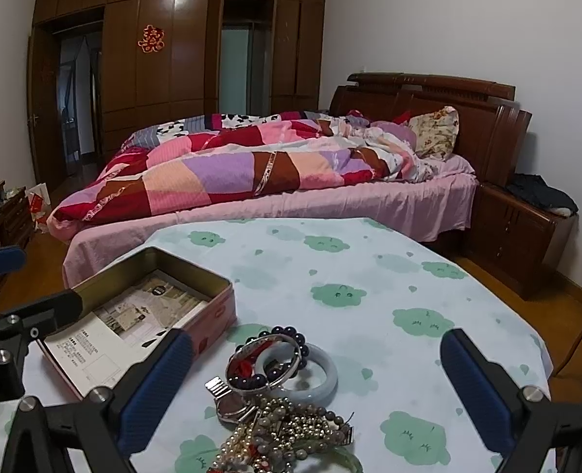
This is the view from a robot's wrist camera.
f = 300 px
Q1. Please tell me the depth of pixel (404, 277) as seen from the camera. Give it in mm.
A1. Maybe 381 mm.

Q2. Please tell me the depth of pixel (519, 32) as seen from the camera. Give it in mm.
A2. Maybe 1100 mm.

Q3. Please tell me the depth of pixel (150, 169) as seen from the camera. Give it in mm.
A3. Maybe 1006 mm.

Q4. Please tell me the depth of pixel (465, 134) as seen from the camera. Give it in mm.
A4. Maybe 1519 mm.

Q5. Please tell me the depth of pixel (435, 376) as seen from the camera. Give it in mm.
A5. Maybe 236 mm.

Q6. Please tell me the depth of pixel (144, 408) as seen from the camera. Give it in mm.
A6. Maybe 68 mm.

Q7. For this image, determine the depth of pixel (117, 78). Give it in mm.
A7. 2493 mm or so.

